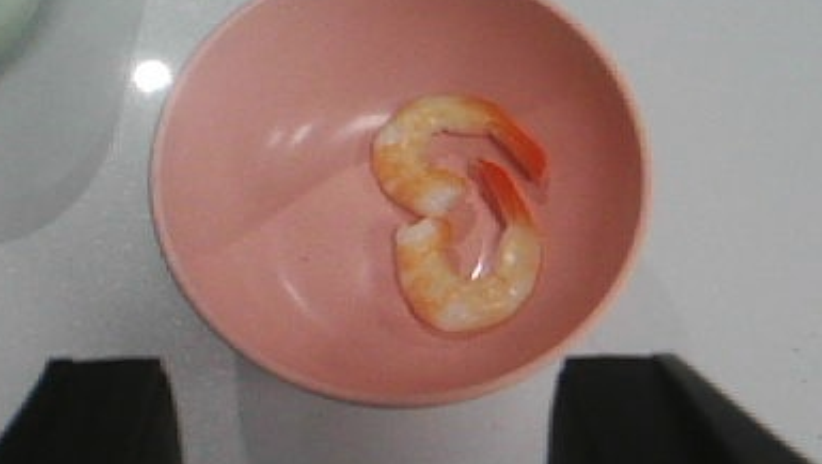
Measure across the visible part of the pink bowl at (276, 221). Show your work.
Physical span ≈ 13.3 cm
Opposite edges: (152, 181), (647, 181)
Span in the image = 647 - 152 = 495 px
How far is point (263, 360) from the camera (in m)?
0.262
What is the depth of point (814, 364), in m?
0.314
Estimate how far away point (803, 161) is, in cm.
34.5
